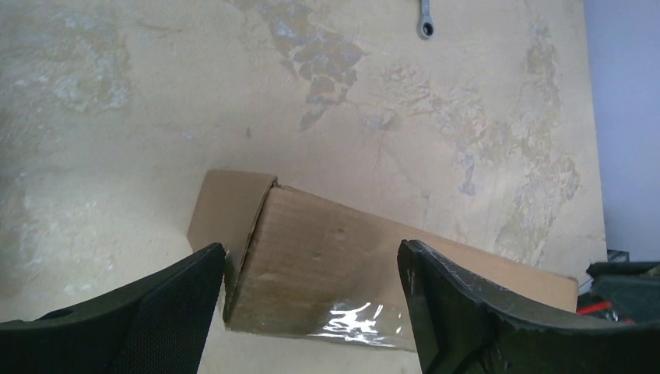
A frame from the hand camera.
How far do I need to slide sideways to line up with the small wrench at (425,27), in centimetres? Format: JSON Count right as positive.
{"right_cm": 12.0}
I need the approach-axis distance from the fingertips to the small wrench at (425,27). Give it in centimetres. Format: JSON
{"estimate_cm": 34.0}
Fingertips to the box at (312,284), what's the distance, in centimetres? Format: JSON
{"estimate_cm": 1.7}
